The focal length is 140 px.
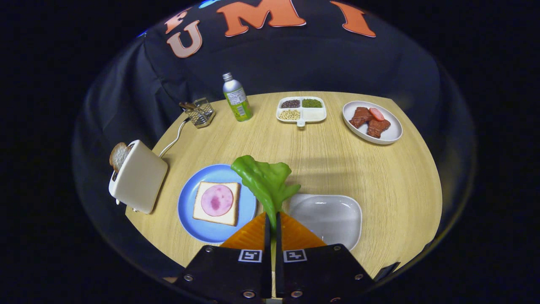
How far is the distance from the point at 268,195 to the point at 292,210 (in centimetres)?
12.0

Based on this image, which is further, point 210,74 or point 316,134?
point 210,74

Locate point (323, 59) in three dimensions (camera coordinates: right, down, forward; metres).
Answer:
(0.198, -0.451, 0.390)

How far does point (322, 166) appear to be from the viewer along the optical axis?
0.947ft

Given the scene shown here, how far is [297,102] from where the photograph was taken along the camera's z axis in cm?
44.0

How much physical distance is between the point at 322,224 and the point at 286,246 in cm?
16.0

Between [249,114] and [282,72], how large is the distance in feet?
0.96

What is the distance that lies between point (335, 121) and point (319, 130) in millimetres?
68

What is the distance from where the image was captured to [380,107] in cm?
32.3

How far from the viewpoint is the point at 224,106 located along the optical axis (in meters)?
0.58

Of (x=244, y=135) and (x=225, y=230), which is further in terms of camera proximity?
(x=244, y=135)

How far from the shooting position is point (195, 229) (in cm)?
22.0

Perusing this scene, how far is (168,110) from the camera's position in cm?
77.1

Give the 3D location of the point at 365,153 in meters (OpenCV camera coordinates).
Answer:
(0.219, -0.011, 0.281)

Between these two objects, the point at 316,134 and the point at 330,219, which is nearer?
the point at 330,219

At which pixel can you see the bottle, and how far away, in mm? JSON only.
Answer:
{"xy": [236, 98], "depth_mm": 371}

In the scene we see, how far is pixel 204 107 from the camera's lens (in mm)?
485

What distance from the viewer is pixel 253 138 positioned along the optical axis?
392mm
